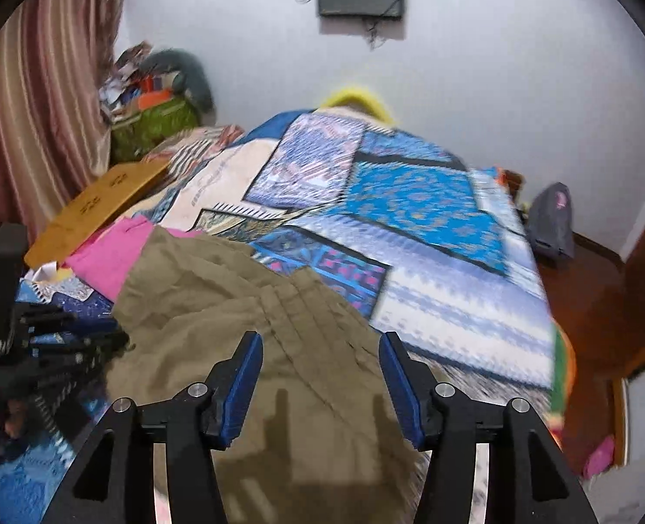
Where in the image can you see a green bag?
[153,120]

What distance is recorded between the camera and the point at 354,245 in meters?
0.286

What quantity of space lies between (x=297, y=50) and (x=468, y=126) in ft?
3.193

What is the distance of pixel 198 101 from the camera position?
1.321m

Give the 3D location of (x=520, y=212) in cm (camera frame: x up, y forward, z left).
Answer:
(31.4, 127.6, -119.3)

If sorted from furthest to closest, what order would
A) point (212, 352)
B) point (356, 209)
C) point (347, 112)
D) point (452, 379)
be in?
point (347, 112) > point (356, 209) > point (452, 379) > point (212, 352)

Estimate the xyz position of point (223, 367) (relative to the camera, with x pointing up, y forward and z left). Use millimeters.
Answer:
(-36, 81, 34)

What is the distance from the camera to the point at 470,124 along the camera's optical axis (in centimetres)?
109.5

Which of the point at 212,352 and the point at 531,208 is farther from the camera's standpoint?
the point at 531,208

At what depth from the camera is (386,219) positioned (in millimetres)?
317

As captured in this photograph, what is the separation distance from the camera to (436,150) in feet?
1.773

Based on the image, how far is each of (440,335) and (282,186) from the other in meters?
0.377

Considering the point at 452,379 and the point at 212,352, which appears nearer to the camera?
the point at 212,352

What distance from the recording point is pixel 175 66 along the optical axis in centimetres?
109.4

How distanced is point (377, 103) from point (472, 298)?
4.192ft

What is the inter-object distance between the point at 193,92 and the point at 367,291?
5.557 ft

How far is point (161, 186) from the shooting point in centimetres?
70.3

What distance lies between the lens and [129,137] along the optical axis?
3.869ft

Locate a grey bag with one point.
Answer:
(553, 220)
